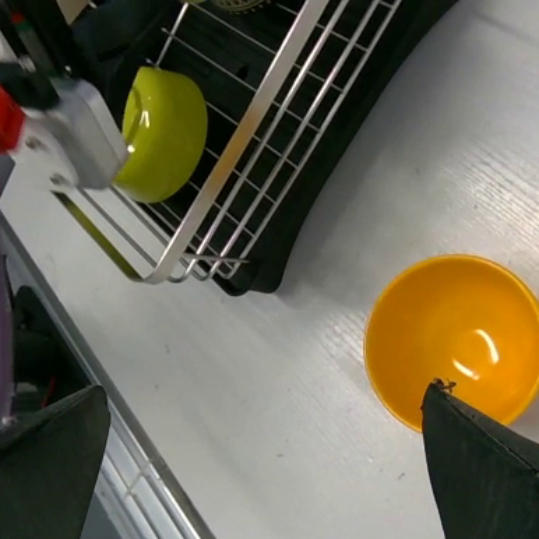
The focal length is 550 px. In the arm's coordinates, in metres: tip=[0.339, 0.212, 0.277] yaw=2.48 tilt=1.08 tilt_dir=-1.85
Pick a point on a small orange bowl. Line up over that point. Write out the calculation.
Small orange bowl: at (458, 321)
Spot straight below the gripper: (497, 388)
Gap right in the picture ≈ -0.024 m
Gap up in the picture ≈ 0.044 m
Picture right, in the arm's axes = (cos(yaw), sin(yaw)) = (cos(2.48), sin(2.48)) = (-0.789, 0.614)
Picture up, in the arm's axes = (-sin(yaw), cos(yaw)) = (-0.614, -0.789)
Move = gap right · picture right + gap up · picture up = -0.024 · (-0.789, 0.614) + 0.044 · (-0.614, -0.789) = (-0.008, -0.049) m
Goal = tip + move = (0.339, 0.212) + (-0.008, -0.049) = (0.331, 0.163) m
Distance to move = √((-0.008)² + (-0.049)²) = 0.050 m
Already lined up (within 0.02 m)? 0.050 ≥ 0.02, so no
